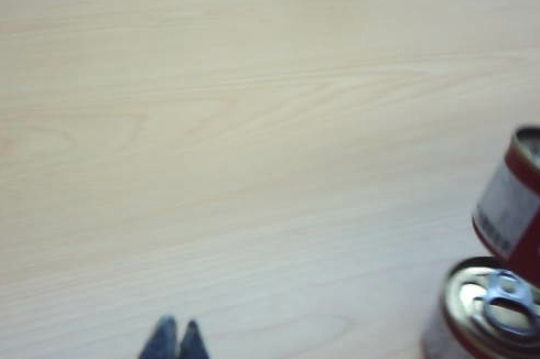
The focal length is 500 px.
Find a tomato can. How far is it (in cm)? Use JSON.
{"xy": [521, 217], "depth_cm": 17.9}
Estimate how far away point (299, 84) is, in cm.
43.5
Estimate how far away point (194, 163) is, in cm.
34.1
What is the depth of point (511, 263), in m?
0.186
